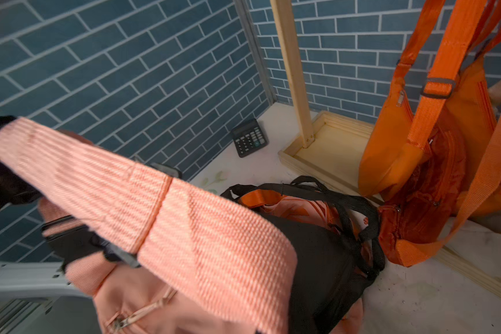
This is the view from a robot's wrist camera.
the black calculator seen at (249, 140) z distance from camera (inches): 30.0
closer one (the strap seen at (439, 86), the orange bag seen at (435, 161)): strap
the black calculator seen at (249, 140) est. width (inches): 4.6
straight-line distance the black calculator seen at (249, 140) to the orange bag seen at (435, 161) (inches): 22.6
